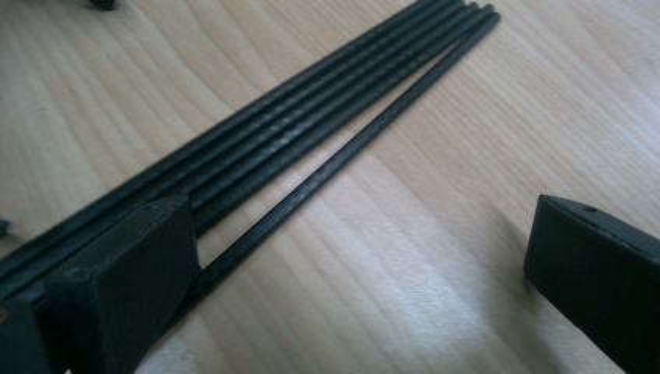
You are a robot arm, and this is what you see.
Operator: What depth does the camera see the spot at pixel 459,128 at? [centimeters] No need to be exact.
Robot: About 11 centimetres
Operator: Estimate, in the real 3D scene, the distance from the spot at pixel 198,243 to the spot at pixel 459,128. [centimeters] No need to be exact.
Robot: About 9 centimetres
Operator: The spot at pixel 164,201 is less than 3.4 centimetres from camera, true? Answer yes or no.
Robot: No
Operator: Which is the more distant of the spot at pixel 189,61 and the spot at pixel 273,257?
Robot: The spot at pixel 189,61
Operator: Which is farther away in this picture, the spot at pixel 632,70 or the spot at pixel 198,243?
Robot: The spot at pixel 632,70
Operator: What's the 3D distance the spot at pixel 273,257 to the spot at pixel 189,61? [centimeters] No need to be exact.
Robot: About 8 centimetres
